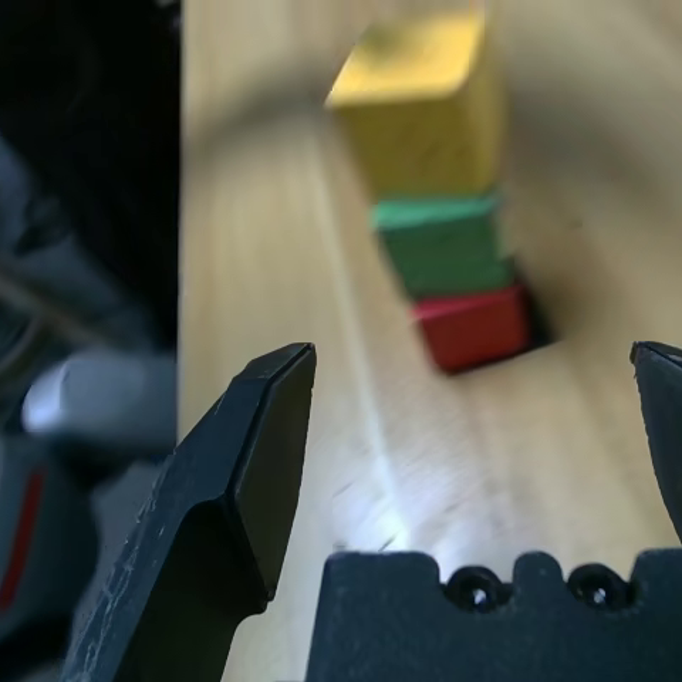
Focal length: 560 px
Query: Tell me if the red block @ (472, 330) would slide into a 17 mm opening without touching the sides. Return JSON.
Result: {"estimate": false}
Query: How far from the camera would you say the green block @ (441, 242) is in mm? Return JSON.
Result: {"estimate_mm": 184}
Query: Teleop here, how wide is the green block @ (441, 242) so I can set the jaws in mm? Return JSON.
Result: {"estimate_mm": 37}
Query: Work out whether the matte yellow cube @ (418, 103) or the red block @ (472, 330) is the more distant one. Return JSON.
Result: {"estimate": "red block"}
